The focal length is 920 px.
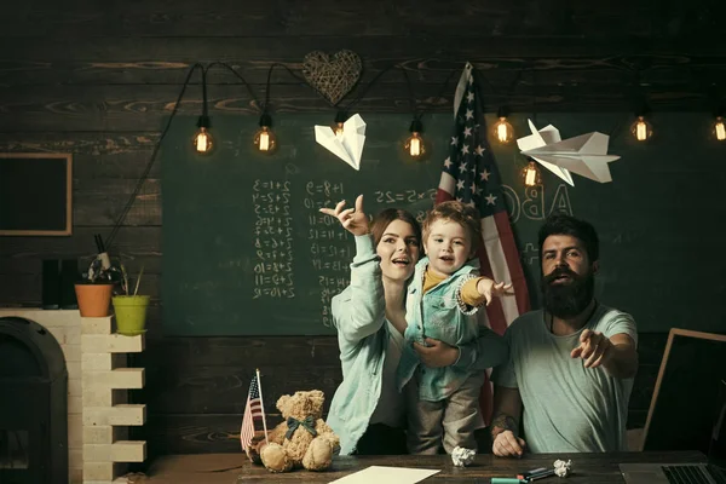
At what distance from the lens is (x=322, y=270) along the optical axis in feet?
15.4

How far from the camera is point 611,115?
185 inches

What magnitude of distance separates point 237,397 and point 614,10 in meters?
2.75

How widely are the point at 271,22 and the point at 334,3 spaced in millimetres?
335

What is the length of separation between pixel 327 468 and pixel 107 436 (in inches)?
87.9

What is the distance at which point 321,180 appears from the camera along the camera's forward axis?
469 centimetres

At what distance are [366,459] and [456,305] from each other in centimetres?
56

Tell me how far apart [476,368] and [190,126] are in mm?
2363

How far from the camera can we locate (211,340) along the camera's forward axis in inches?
186

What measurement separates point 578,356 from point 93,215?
2.93 m

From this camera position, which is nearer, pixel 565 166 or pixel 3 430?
pixel 565 166

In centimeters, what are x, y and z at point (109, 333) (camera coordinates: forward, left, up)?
(441, 121, -44)

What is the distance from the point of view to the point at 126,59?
185 inches

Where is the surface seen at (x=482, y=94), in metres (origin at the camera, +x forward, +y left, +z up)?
(4.68, -0.61, 0.75)

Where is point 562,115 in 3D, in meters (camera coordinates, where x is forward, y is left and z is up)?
(4.68, -1.01, 0.64)

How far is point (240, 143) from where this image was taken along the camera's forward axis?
4.71 meters

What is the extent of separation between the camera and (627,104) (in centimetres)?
469

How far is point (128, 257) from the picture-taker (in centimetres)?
469

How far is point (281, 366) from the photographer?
15.4 ft

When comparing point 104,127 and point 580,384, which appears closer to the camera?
point 580,384
